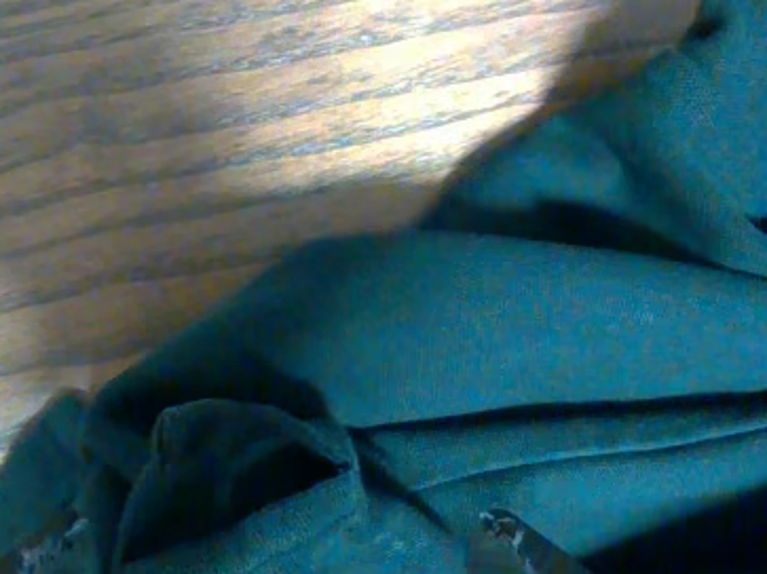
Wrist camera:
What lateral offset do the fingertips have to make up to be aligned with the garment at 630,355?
Just about 79 mm to the right.
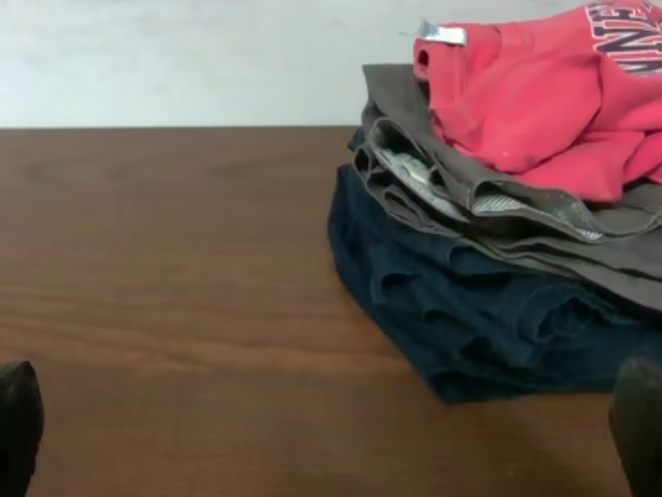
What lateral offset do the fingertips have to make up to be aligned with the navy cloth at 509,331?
Just about 95 mm to the right.
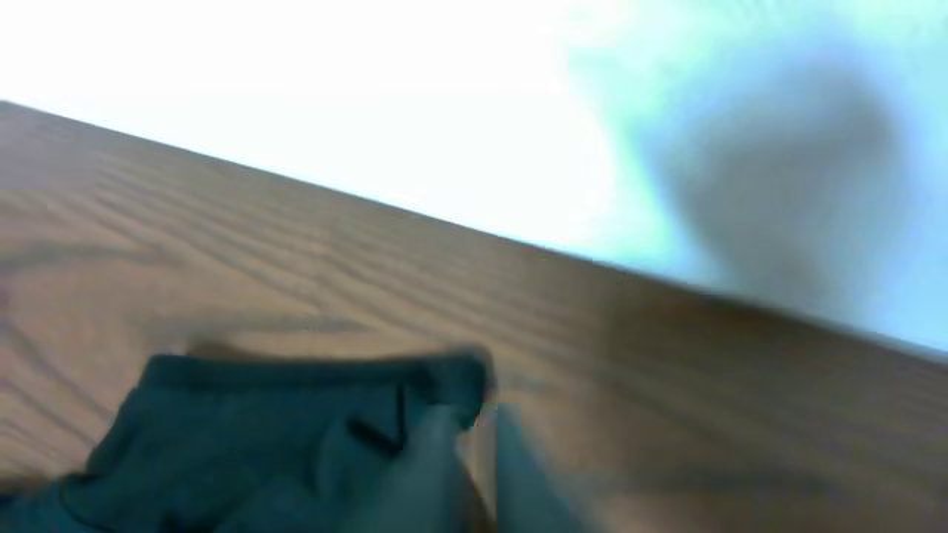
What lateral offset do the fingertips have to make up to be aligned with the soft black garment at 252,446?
Just about 89 mm to the left.
